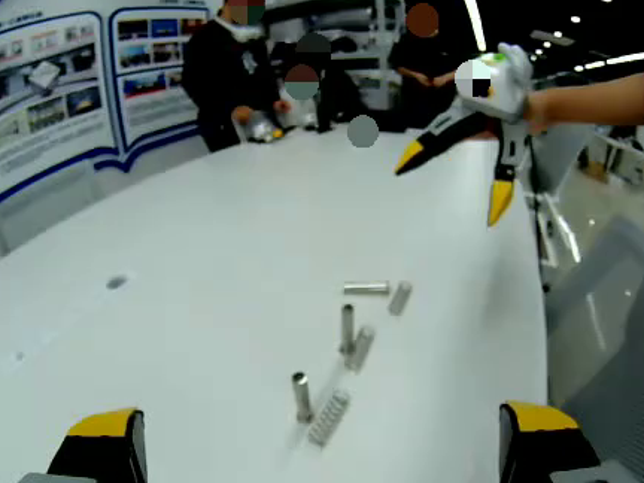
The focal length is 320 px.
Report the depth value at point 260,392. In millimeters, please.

267

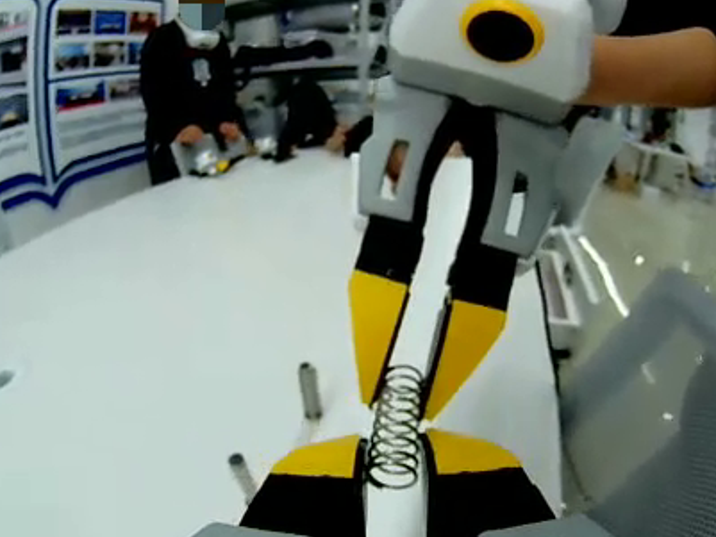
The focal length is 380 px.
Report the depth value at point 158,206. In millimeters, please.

939

